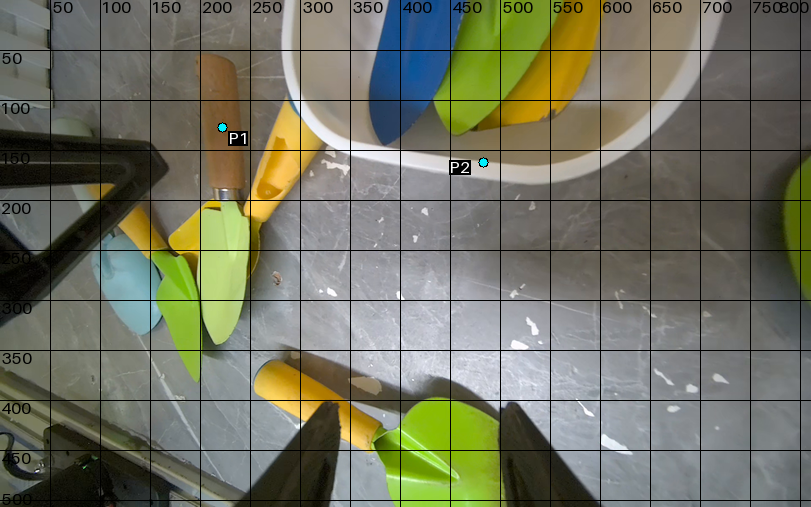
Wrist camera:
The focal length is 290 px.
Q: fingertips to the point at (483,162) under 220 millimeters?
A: Yep
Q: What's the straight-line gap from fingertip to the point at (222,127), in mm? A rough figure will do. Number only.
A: 211
